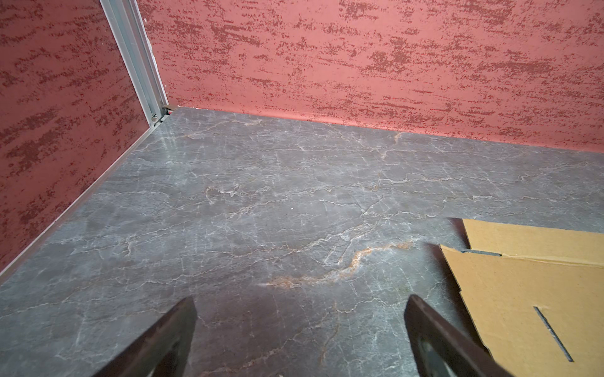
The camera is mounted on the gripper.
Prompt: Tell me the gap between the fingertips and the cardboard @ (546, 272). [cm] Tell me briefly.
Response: Looks like 30.5 centimetres.

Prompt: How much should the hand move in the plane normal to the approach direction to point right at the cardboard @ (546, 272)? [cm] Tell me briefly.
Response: It's 27.1 centimetres right and 9.5 centimetres down.

